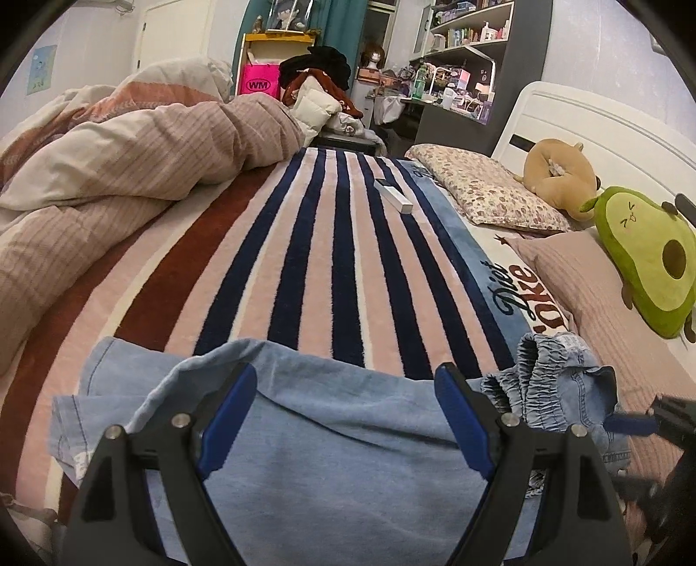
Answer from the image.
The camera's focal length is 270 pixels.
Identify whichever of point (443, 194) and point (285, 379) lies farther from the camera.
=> point (443, 194)
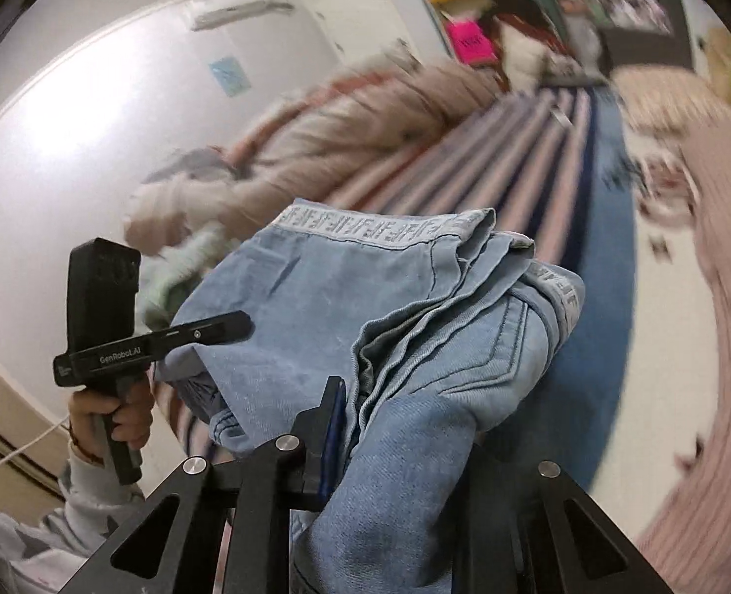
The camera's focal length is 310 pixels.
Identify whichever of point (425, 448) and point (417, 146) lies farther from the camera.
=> point (417, 146)
